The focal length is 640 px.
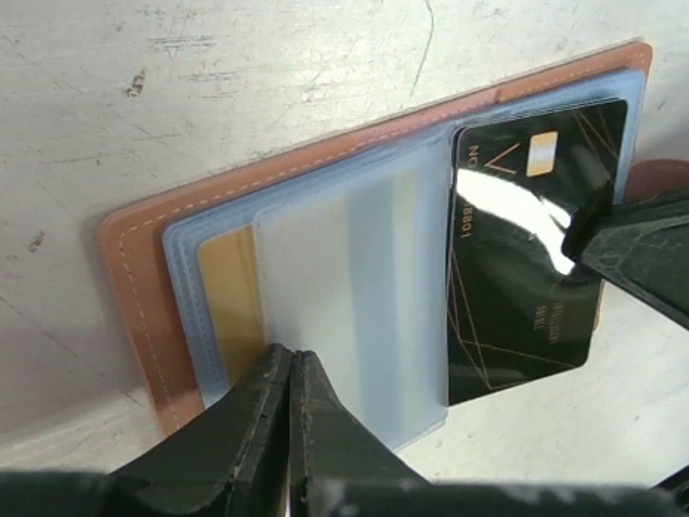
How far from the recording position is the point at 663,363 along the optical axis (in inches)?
12.68

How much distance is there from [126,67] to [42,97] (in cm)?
1.5

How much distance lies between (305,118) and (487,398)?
146 mm

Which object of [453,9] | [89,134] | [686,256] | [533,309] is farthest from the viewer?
[533,309]

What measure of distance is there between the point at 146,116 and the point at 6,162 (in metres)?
0.025

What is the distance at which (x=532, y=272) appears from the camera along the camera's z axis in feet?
0.650

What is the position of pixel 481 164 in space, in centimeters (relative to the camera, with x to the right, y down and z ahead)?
(3.5, -2.4, 16.9)

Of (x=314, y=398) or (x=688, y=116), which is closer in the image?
(x=314, y=398)

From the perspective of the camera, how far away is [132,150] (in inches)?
4.62

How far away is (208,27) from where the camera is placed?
11.5 centimetres

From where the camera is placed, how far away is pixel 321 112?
13.7 cm

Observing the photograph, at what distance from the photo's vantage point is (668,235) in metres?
0.183

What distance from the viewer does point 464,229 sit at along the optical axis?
0.577ft

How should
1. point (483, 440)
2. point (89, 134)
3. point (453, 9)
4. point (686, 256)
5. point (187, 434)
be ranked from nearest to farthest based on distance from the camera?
1. point (187, 434)
2. point (89, 134)
3. point (453, 9)
4. point (686, 256)
5. point (483, 440)

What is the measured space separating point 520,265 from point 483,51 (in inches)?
2.63

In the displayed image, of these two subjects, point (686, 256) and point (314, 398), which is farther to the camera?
point (686, 256)

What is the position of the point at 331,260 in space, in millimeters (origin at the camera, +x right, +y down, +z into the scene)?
(-3, 1, 155)

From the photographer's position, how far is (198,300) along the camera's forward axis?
0.139 m

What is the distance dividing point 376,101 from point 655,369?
0.804 ft

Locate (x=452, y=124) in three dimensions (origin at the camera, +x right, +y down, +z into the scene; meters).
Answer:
(0.026, -0.033, 0.160)

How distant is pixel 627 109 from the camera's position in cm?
19.1

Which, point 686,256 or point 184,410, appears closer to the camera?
point 184,410

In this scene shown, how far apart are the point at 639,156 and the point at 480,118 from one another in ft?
0.268
